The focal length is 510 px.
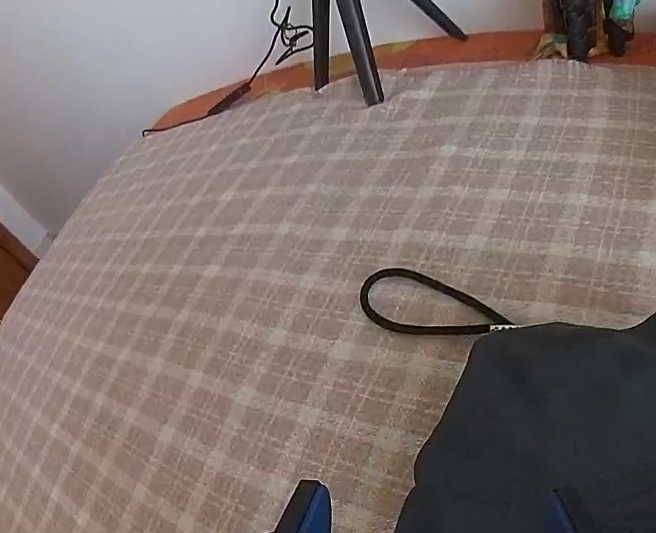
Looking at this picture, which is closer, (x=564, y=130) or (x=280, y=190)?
(x=564, y=130)

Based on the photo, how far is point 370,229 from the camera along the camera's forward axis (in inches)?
12.51

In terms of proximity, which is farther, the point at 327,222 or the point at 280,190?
the point at 280,190

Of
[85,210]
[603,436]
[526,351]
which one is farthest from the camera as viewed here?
[85,210]

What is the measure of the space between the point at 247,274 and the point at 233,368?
0.075 metres

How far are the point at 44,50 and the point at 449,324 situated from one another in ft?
3.146

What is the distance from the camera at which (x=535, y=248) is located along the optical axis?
251 millimetres

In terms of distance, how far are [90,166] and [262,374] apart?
3.443 ft

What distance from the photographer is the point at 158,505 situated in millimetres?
257

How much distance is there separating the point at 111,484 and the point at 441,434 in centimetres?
22.5

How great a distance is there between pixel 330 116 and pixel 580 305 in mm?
299

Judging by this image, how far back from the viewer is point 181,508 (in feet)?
0.814

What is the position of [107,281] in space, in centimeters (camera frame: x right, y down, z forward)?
(-21.4, 0.7, 46.0)

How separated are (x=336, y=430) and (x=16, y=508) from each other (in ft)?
1.010

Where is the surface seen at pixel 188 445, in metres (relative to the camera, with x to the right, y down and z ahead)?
(-0.084, 0.099, 0.274)

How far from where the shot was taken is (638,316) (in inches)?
7.84

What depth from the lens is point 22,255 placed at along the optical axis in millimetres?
1656

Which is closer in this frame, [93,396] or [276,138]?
[93,396]

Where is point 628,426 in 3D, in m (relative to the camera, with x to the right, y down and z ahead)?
(0.105, 0.054, 0.150)

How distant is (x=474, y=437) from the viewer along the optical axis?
0.178m

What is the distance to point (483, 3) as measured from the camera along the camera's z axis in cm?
43.3

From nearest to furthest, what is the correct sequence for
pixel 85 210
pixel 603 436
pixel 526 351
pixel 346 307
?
pixel 603 436 → pixel 526 351 → pixel 346 307 → pixel 85 210

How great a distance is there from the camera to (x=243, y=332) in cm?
31.0
